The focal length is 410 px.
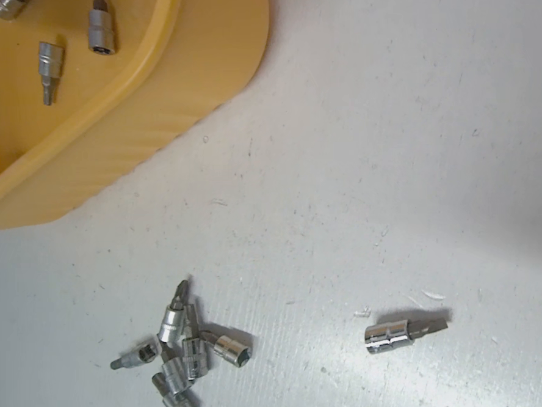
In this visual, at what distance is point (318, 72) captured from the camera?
190mm

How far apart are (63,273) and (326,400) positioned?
0.189m

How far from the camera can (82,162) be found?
223 millimetres

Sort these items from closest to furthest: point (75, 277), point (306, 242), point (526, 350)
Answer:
point (526, 350), point (306, 242), point (75, 277)

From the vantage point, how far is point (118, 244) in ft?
0.887

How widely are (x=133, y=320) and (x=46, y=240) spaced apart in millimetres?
82

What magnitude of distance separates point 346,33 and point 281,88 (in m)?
0.040

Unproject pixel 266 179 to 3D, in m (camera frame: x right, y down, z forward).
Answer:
(0.000, -0.011, 0.209)

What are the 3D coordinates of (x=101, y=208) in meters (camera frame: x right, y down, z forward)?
(-0.094, 0.003, 0.277)

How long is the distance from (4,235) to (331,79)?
0.830 feet

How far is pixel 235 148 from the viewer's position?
219 millimetres

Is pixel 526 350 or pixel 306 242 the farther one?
pixel 306 242

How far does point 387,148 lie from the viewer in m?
0.172

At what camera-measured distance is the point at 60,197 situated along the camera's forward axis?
0.256 metres

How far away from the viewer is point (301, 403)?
0.664ft

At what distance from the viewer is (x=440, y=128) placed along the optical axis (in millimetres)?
158

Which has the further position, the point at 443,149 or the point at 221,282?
the point at 221,282

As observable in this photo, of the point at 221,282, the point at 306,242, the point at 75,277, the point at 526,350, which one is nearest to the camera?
the point at 526,350

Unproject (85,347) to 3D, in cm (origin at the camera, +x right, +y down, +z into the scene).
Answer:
(-10.8, 8.3, 29.1)

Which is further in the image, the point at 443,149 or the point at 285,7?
the point at 285,7

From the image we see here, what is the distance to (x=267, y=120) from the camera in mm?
207

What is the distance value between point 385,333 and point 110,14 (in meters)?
0.218

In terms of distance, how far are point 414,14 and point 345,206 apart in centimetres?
8.2
